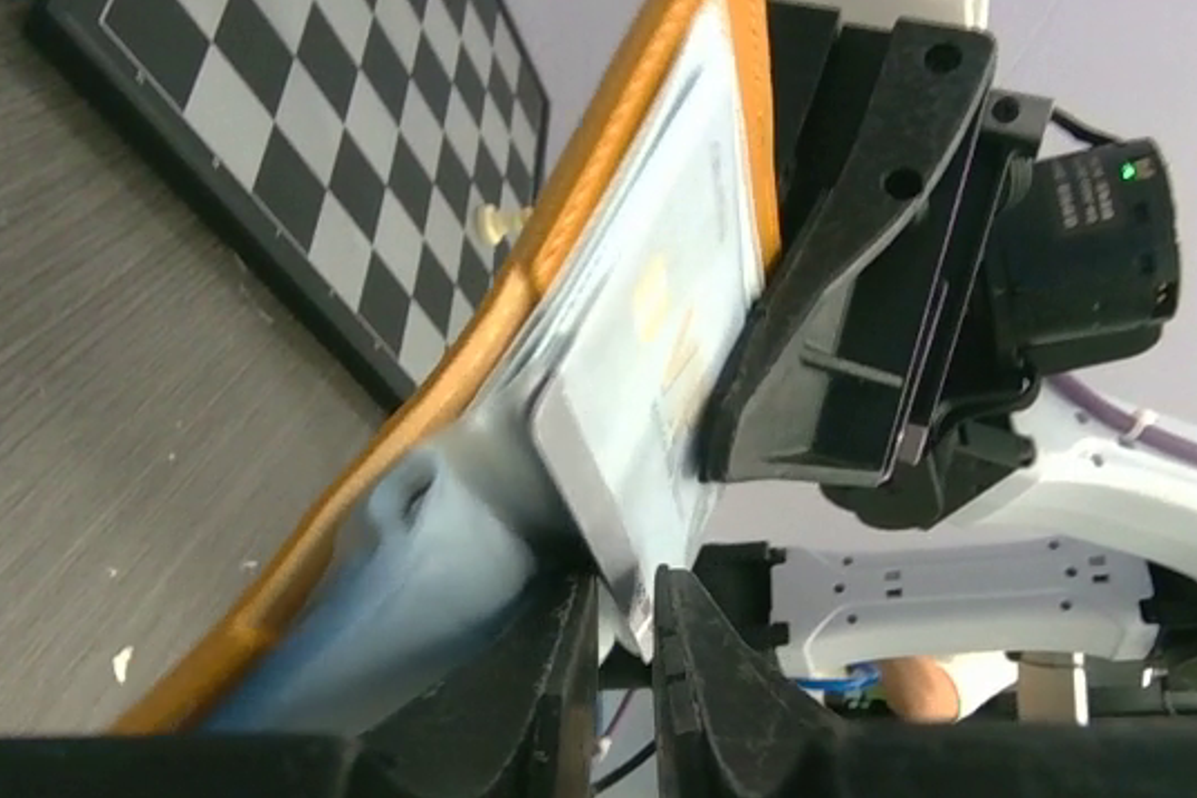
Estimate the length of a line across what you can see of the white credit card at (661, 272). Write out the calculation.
Actual size ~ 7.4 cm
Edges: (598, 565), (719, 4)
Size in pixels = sqrt((719 - 598)**2 + (565 - 4)**2) = 574 px
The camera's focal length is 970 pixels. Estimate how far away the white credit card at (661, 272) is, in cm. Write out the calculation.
Depth = focal length * actual size / size in pixels = 970 * 7.4 / 574 = 12.5 cm
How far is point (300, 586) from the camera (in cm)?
10.8
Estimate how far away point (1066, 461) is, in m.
0.38
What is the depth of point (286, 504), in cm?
37.0
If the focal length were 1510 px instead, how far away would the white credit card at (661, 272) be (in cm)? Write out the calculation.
Depth = focal length * actual size / size in pixels = 1510 * 7.4 / 574 = 19.5 cm
